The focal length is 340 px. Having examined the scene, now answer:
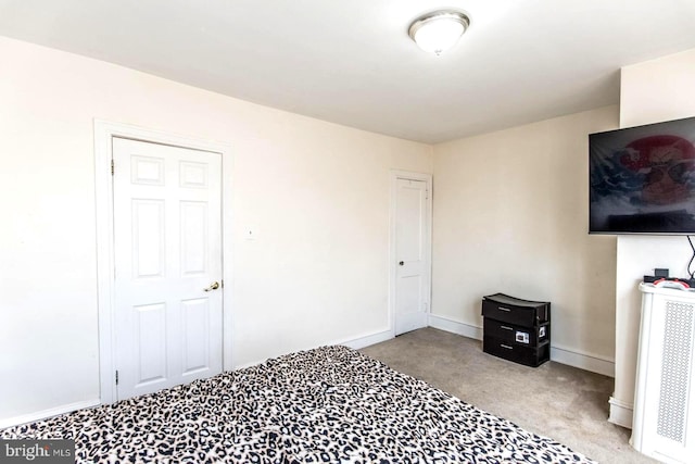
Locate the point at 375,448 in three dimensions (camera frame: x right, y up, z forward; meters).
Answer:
(0.10, -0.82, 1.27)

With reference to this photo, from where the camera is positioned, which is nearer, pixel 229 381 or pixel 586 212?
pixel 229 381

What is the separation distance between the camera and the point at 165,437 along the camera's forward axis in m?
1.30

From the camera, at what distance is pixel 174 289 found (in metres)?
2.66

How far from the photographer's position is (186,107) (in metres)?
2.67

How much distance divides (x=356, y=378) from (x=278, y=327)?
1.57m

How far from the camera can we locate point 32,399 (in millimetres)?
2123

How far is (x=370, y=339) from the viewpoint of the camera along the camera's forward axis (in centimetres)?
398

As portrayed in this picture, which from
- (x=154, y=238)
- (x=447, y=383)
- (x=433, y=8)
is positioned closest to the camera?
(x=433, y=8)

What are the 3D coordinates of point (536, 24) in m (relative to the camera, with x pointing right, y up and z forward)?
(1.04, 1.13, 1.84)

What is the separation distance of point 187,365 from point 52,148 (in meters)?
1.82

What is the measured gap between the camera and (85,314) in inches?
89.7

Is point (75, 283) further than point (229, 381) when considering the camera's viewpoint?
Yes

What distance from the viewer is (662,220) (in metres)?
2.14

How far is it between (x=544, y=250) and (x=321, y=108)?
9.01 feet

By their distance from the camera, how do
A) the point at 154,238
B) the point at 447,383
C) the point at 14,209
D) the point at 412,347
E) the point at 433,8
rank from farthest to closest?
the point at 412,347
the point at 447,383
the point at 154,238
the point at 14,209
the point at 433,8

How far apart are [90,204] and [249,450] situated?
199cm

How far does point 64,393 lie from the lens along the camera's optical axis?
7.27ft

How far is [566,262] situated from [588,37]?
222 cm

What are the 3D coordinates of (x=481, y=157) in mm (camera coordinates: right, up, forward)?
(1642, 917, 4125)

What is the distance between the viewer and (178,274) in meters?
2.67

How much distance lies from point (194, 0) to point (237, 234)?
1.75 m

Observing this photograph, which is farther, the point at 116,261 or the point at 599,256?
the point at 599,256
